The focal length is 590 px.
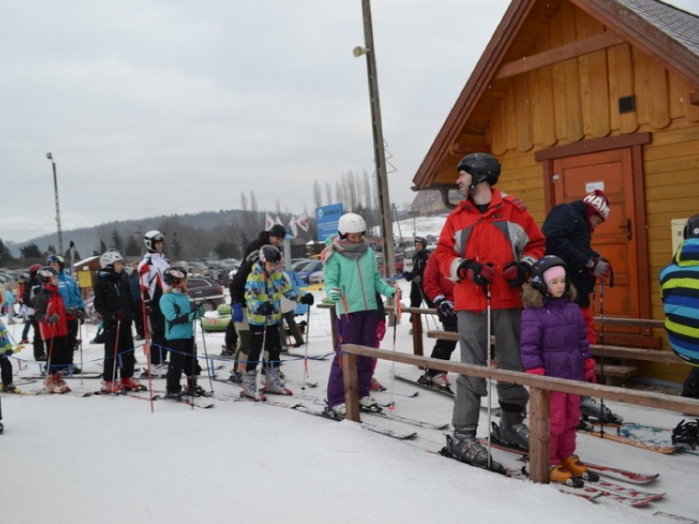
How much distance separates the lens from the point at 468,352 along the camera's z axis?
15.1 feet

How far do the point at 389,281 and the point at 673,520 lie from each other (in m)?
5.91

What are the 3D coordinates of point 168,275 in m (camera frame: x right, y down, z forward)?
(-2.14, 0.16, 6.94)

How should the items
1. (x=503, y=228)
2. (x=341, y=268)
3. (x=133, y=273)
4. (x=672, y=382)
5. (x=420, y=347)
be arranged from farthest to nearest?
(x=133, y=273), (x=420, y=347), (x=672, y=382), (x=341, y=268), (x=503, y=228)

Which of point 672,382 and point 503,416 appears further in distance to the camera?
point 672,382

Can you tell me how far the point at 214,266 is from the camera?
2124 inches

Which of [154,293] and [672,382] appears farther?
[154,293]

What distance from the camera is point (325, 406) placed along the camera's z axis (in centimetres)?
603

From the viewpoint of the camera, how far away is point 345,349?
5.29 metres

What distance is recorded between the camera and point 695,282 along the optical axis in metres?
4.69

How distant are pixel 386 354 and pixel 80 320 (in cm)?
619

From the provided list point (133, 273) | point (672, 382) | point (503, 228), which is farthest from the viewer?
point (133, 273)

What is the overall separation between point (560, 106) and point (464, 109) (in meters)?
1.26

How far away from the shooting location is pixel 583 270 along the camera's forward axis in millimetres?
5499

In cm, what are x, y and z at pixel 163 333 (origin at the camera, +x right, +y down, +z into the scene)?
(-270, 104, 850)

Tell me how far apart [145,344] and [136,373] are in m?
2.33

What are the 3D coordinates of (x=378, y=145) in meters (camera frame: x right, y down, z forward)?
(0.60, -2.46, 12.46)

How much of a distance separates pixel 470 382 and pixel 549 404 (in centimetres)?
69

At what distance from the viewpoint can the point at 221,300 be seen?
2251 cm

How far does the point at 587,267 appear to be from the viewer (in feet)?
17.5

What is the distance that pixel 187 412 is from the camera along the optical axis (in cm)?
623

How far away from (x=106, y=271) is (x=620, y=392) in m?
6.40

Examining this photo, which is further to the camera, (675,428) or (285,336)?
(285,336)
